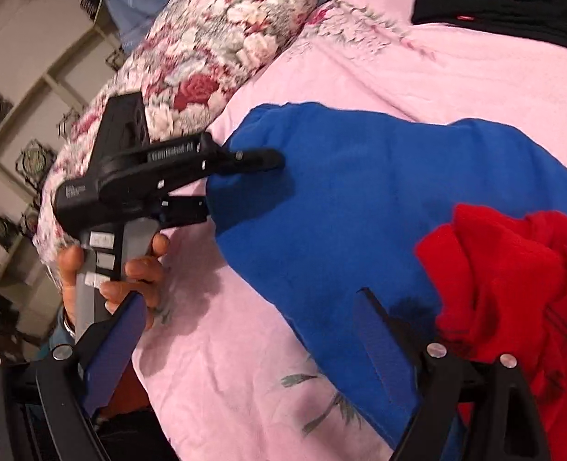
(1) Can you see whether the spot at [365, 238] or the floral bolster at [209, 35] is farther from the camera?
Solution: The floral bolster at [209, 35] sits farther back.
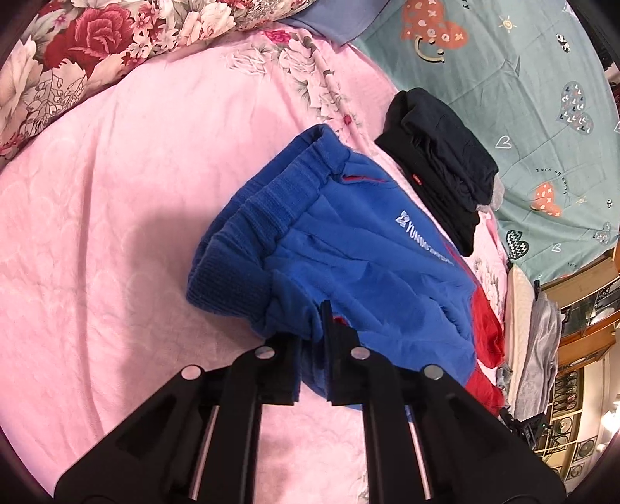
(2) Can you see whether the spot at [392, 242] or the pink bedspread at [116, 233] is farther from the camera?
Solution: The spot at [392, 242] sits farther back.
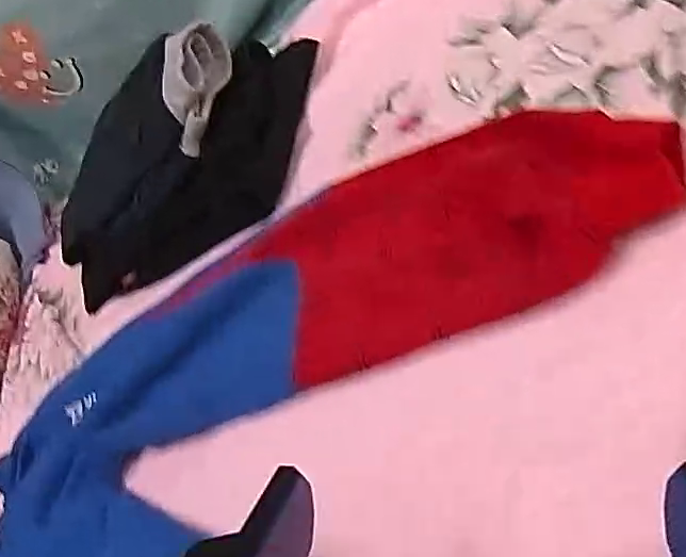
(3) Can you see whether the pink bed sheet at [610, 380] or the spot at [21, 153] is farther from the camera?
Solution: The spot at [21, 153] sits farther back.
